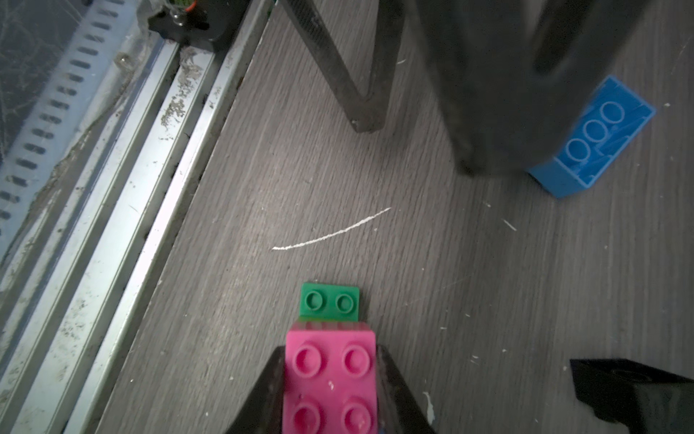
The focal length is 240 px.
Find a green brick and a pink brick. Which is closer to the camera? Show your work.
Green brick: pixel (329, 302), depth: about 12.8 cm
Pink brick: pixel (331, 350), depth: about 8.5 cm
Comparison: 8.5 < 12.8
Answer: pink brick
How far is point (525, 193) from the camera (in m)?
0.156
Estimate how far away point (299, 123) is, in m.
0.173
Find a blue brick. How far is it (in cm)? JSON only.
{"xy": [618, 113], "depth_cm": 14.1}
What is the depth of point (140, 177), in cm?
16.9
